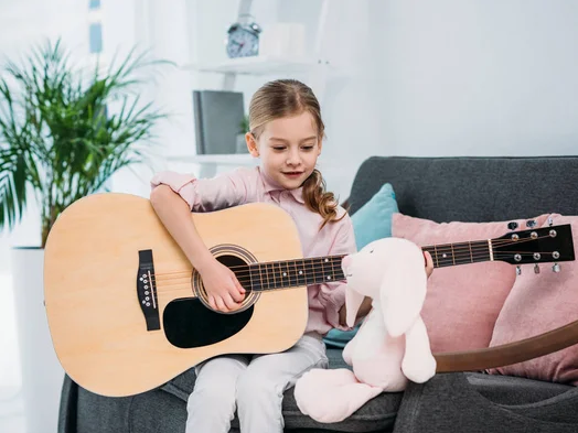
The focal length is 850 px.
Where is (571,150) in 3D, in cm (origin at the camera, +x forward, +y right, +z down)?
(244, 81, -19)

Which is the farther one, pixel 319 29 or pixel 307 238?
pixel 319 29

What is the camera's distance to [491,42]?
2634 millimetres

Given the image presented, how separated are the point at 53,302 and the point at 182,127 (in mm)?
2192

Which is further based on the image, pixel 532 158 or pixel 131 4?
pixel 131 4

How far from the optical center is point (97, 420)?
2329 millimetres

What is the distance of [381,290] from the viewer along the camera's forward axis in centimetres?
155

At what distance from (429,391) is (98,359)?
28.8 inches

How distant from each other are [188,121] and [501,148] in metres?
1.78

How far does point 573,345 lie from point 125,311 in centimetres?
95

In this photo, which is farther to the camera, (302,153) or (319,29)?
(319,29)

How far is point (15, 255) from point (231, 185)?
122 centimetres

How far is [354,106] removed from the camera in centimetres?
313

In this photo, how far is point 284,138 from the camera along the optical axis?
192 cm

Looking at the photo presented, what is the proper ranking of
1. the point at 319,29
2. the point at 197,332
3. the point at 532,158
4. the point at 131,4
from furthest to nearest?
the point at 131,4 → the point at 319,29 → the point at 532,158 → the point at 197,332

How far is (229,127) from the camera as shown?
129 inches

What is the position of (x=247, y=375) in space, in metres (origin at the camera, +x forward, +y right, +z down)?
(1.74, -0.08, 0.32)

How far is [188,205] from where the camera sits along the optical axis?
192 centimetres

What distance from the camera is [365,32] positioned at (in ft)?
10.0

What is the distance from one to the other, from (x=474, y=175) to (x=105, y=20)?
239 cm

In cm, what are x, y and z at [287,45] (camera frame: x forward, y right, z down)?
(299, -1, -60)

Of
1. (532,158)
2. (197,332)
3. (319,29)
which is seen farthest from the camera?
(319,29)

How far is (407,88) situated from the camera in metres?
2.92
